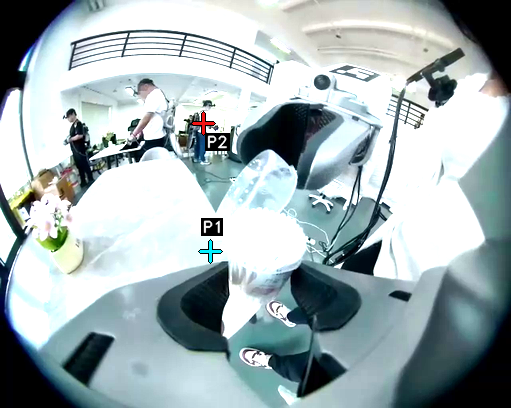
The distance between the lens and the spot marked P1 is 30.1 cm.
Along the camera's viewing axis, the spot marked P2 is 229.2 cm out.
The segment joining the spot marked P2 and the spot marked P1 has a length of 298.5 cm.
